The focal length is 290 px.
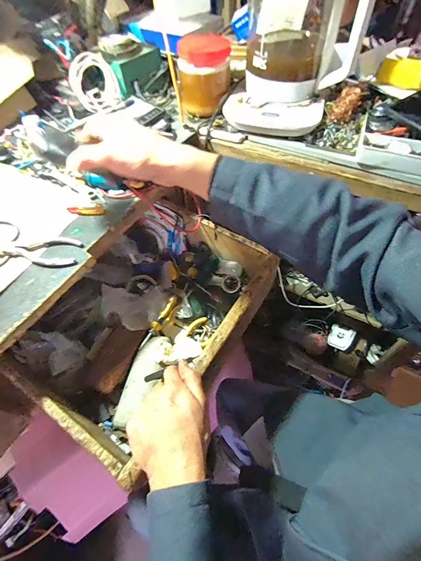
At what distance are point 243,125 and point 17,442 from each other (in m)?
0.774

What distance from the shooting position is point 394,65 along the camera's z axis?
463 mm

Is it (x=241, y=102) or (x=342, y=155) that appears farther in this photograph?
(x=241, y=102)

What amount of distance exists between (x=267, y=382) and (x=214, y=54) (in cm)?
86.8

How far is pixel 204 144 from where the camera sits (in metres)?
0.538

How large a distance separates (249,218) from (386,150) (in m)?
0.252

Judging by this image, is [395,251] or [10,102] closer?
[395,251]

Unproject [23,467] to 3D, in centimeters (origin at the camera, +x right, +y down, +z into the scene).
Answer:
(-38.9, 38.9, 59.4)

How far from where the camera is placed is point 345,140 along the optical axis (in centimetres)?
47.0

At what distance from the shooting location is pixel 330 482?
11.26 inches

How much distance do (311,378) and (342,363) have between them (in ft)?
0.355

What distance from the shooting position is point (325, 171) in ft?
1.512

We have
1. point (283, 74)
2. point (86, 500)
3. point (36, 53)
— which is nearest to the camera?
point (283, 74)

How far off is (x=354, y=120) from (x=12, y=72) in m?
0.619

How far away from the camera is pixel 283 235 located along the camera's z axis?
0.337m

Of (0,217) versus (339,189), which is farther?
(0,217)

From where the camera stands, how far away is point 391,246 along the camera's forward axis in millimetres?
283

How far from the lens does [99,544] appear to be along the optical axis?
2.780ft

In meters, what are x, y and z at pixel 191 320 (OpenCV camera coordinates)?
(-0.037, 0.078, 0.558)

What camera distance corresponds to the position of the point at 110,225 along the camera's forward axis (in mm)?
434

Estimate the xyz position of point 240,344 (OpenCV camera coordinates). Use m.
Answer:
(0.096, 0.209, 0.931)

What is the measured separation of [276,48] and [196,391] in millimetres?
545

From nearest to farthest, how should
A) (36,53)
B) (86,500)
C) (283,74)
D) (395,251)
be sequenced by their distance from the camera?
(395,251)
(283,74)
(36,53)
(86,500)
